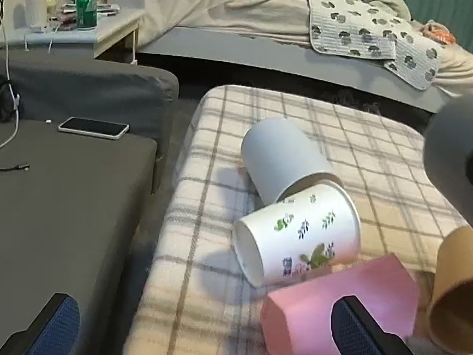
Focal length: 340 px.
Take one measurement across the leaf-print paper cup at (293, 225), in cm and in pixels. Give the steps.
True size ≈ 5.4 cm
Edge pixels: (286, 198), (307, 270)
Size in the image = √((307 - 286)² + (270 - 198)²) = 75 px
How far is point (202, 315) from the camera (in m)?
0.226
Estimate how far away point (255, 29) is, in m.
1.254
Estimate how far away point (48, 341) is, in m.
0.085
